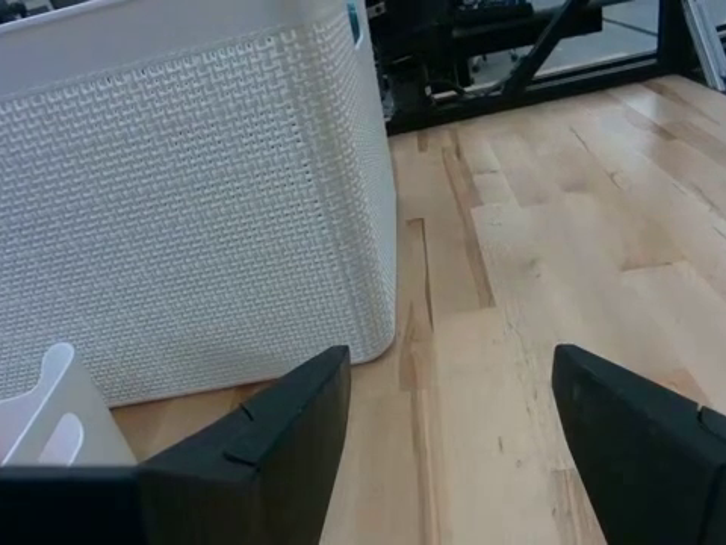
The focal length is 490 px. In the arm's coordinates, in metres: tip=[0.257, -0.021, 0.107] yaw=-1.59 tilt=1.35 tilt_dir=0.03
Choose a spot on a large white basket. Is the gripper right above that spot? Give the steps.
Large white basket: pixel (158, 194)
Where the gripper would land: below the picture
Error right in the picture ≈ -0.143 m
Error up in the picture ≈ 0.152 m
Picture right, in the arm's axes = (cos(yaw), sin(yaw)) = (cos(-1.59), sin(-1.59)) = (-0.019, -1.000)
Picture up, in the arm's axes = (-sin(yaw), cos(yaw)) = (1.000, -0.019)
Move = error right × picture right + error up × picture up = -0.143 × (-0.019, -1.000) + 0.152 × (1.000, -0.019) = (0.155, 0.140) m
Target = tip + move = (0.257, -0.021) + (0.155, 0.140) = (0.412, 0.119) m
Distance to move = √(0.155² + 0.140²) = 0.209 m
Lined up (within 0.02 m)? 0.209 ≥ 0.02, so no
